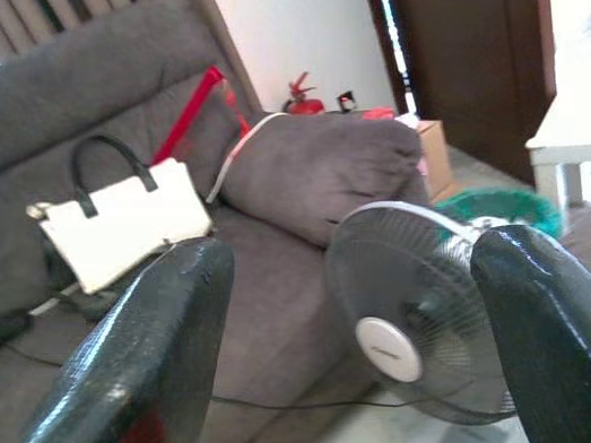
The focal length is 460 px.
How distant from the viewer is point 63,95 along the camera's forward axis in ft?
3.352

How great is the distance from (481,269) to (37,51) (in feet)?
3.836

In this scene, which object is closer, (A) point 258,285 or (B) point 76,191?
(A) point 258,285

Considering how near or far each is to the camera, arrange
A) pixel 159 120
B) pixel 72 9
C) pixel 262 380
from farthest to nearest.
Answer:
pixel 72 9 > pixel 159 120 > pixel 262 380

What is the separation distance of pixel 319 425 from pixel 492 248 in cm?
84.7

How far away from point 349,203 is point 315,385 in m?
0.330

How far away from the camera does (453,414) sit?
0.608m

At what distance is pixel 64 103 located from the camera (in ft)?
3.356

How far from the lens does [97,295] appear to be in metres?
0.802

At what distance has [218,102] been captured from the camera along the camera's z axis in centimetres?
109.4

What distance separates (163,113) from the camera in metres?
1.085

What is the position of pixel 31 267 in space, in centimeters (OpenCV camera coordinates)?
(-53.6, 9.3, 96.6)

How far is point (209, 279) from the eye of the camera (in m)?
0.084

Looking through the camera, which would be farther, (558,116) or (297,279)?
(558,116)

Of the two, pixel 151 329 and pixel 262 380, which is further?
pixel 262 380

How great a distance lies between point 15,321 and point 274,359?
52.7 centimetres

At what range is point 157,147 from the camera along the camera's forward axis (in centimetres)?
105.3

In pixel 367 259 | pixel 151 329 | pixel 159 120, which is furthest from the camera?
pixel 159 120

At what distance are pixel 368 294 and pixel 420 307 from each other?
0.077 m

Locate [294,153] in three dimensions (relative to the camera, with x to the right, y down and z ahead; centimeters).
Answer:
(-0.3, -13.0, 88.0)

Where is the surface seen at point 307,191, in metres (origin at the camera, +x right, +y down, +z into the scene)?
(0.021, -0.052, 0.801)

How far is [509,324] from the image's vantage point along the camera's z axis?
0.085 m

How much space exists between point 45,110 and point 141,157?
21.6 cm
